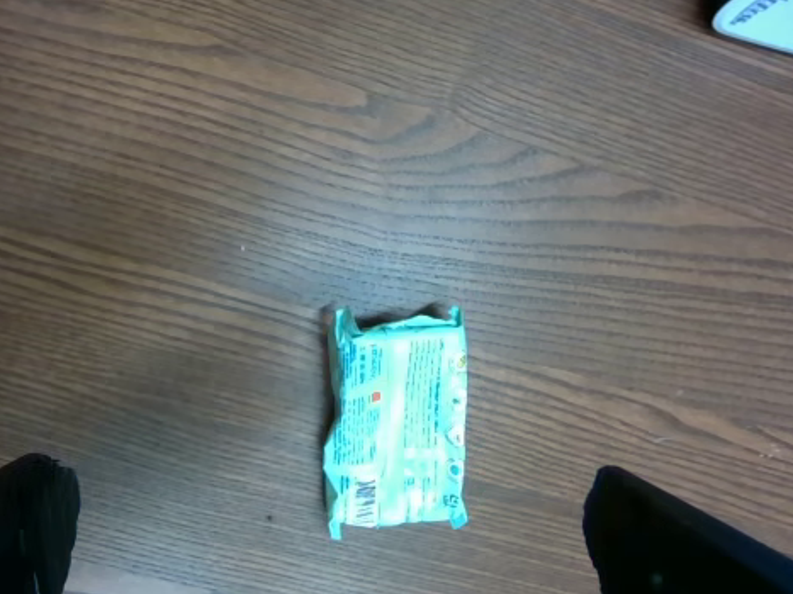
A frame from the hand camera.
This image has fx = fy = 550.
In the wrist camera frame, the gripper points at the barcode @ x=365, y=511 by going down.
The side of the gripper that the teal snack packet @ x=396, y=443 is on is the right.
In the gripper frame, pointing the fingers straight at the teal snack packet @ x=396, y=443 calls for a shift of 3.7 centimetres right and 12.3 centimetres down.
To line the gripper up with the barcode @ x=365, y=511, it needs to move 2.2 centimetres right.
